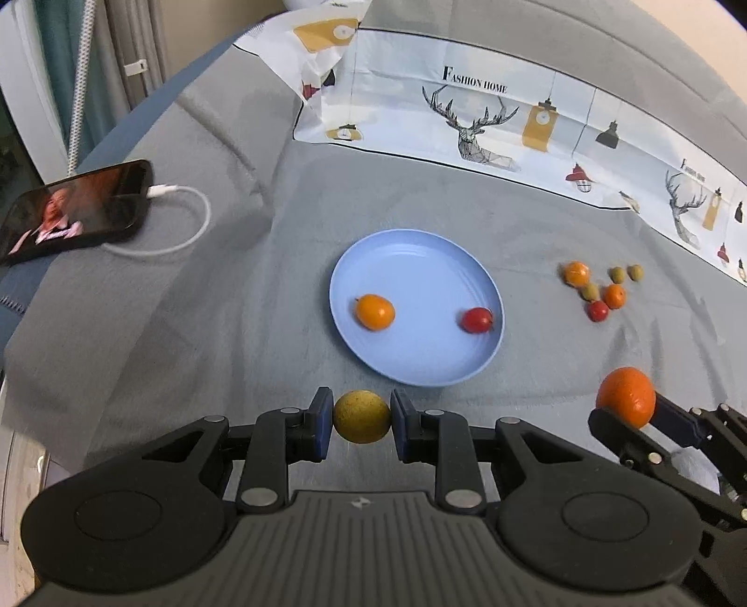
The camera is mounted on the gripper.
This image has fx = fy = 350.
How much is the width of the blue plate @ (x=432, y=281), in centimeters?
Something like 18.9 cm.
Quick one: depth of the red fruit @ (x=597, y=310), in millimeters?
About 391 mm.
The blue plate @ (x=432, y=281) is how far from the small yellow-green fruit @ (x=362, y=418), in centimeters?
About 27.9 cm apart.
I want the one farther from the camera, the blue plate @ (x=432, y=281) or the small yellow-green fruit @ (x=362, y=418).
The blue plate is farther.
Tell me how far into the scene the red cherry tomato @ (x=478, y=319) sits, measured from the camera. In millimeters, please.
Roughly 349 mm from the viewpoint.
